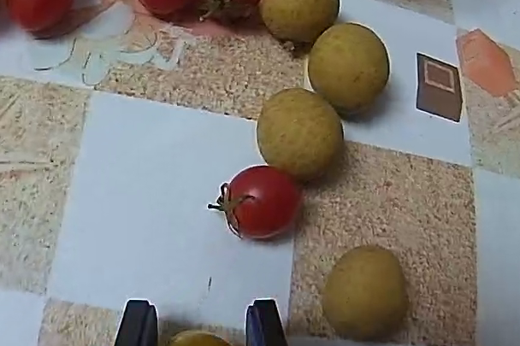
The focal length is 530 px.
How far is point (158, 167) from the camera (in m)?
0.152
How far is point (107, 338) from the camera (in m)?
0.133
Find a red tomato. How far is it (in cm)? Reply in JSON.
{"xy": [261, 200], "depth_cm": 13.7}
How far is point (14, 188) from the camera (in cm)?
14.3
